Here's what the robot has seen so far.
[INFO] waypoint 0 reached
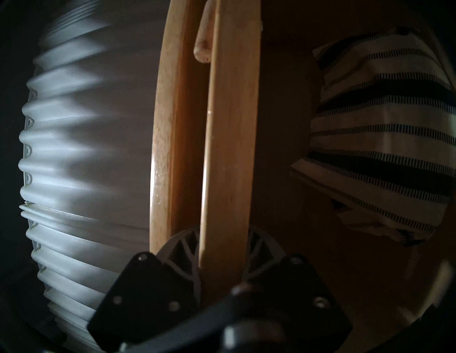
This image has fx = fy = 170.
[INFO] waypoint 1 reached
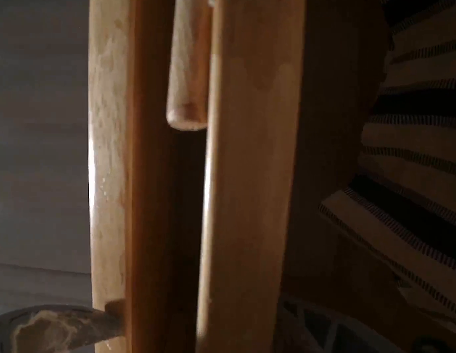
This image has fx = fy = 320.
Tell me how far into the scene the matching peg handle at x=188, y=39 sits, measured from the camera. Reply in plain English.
The distance from the camera to the matching peg handle at x=188, y=39 comes out to 6.5 cm.
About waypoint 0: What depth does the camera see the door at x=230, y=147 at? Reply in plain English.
Measured from the camera, the door at x=230, y=147 is 6.3 cm away.
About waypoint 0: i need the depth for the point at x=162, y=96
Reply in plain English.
The scene depth at the point at x=162, y=96 is 9.0 cm.
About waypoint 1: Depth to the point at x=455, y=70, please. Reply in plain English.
The depth of the point at x=455, y=70 is 13.8 cm.
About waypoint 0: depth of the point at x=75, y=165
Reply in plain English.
The picture puts the point at x=75, y=165 at a depth of 99.1 cm.
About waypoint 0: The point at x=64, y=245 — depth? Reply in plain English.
The scene depth at the point at x=64, y=245 is 101.4 cm.
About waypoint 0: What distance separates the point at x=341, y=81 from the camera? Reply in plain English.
The z-distance from the camera to the point at x=341, y=81 is 14.5 cm.
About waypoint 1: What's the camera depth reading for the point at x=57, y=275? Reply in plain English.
The camera is separated from the point at x=57, y=275 by 92.6 cm.
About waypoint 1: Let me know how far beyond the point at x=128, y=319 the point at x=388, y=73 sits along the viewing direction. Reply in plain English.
Depth-wise, the point at x=388, y=73 exceeds the point at x=128, y=319 by 9.1 cm.
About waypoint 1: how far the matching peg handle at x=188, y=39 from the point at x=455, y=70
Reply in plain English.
A string stretched from the matching peg handle at x=188, y=39 to the point at x=455, y=70 would measure 13.2 cm.
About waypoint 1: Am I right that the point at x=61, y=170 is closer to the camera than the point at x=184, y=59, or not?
nope
